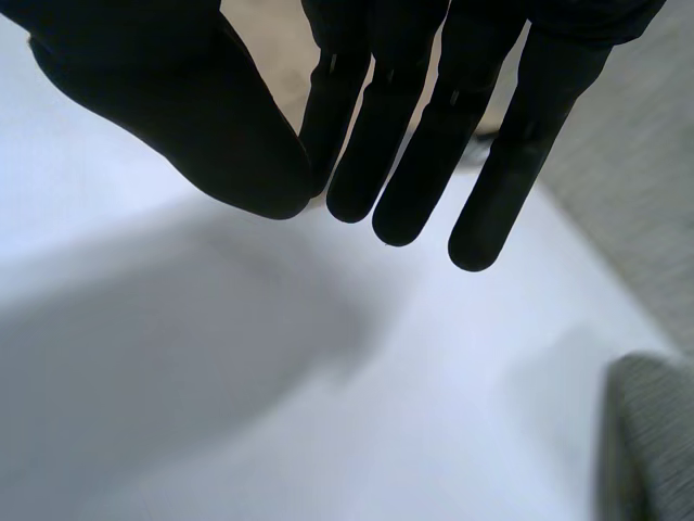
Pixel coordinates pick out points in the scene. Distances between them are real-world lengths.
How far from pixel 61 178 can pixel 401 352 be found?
15.7 centimetres

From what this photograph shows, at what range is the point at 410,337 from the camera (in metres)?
0.21

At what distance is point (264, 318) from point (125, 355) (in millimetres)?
53

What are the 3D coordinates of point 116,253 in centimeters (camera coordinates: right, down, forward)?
(-7.7, -0.1, 14.4)

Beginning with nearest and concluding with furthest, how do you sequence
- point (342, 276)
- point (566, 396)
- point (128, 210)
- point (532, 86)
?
point (532, 86) < point (128, 210) < point (342, 276) < point (566, 396)

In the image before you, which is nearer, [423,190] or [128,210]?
[423,190]

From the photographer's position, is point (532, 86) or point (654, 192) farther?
point (654, 192)

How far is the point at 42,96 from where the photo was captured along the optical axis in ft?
0.53

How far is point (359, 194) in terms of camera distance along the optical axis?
0.14 metres

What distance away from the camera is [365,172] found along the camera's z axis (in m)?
0.13

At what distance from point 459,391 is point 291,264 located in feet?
0.35

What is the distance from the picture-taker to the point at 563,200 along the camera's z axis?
56.3 centimetres

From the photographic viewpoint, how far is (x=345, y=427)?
16.2 centimetres

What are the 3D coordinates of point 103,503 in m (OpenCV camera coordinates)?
(-0.060, 0.061, 0.105)

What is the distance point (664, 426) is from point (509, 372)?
85 mm

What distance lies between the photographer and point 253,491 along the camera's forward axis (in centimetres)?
12.9

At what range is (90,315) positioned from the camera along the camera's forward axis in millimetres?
128

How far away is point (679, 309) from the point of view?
520 millimetres

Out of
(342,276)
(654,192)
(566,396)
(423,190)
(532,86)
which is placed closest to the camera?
(532,86)

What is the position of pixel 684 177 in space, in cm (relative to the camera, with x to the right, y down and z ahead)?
(39.2, -9.1, 48.5)

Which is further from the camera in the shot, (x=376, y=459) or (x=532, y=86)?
(x=376, y=459)

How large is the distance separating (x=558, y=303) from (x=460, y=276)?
0.14m

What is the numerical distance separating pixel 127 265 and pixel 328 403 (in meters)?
0.09
